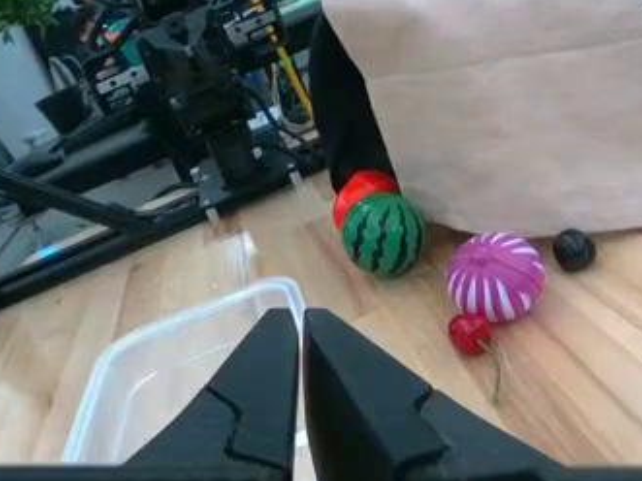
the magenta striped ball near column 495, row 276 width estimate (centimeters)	5.3
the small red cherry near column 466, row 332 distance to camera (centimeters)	36.0
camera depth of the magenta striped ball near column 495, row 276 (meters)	0.363
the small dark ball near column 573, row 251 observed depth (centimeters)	38.9
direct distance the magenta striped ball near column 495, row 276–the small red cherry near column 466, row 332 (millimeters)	37
